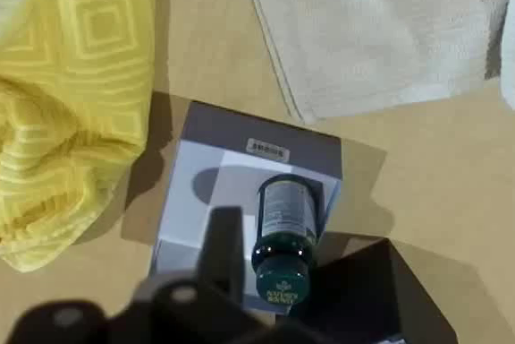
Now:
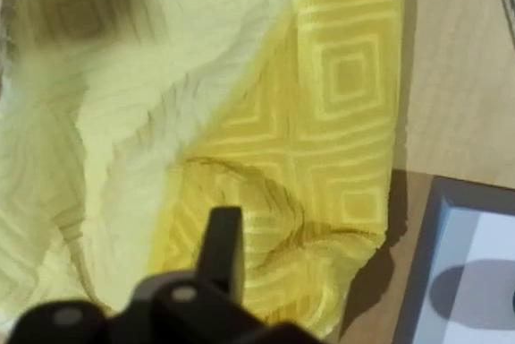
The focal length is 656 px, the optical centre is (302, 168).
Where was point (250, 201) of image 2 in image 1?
[25, 116]
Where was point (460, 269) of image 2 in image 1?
[216, 170]
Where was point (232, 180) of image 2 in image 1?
[10, 98]
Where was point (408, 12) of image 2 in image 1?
out of view
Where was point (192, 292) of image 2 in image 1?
on the gripper
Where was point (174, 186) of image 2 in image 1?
out of view
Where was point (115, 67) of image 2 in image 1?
out of view
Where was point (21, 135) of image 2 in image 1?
out of view
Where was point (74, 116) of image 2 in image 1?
out of view
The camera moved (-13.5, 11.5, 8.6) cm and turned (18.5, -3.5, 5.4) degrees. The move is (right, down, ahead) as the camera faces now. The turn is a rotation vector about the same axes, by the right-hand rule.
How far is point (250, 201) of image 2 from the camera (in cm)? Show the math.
In image 1: (25, 116)
Lens distortion: small
Without the rotation = (25, 116) rotated by (-18.5, 3.5, -5.4) degrees = (69, 355)
Disparity in x = 69 − 250 = -181 px
Pixels from centre = 69 − 302 = -233 px
Depth = (focal length × move right − pixels from centre × move ahead) / disparity = (656 × (-13.5) − (-233) × 8.6) / (-181) = (-8856 − (-2003.8)) / (-181) = -6852.2 / (-181) = 37.9 cm
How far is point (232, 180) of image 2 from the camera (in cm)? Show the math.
In image 1: (10, 98)
Lens distortion: small
Without the rotation = (10, 98) rotated by (-18.5, 3.5, -5.4) degrees = (55, 338)
Disparity in x = 55 − 232 = -177 px
Pixels from centre = 55 − 302 = -247 px
Depth = (focal length × move right − pixels from centre × move ahead) / disparity = (656 × (-13.5) − (-247) × 8.6) / (-177) = (-8856 − (-2124.2)) / (-177) = -6731.8 / (-177) = 38.0 cm
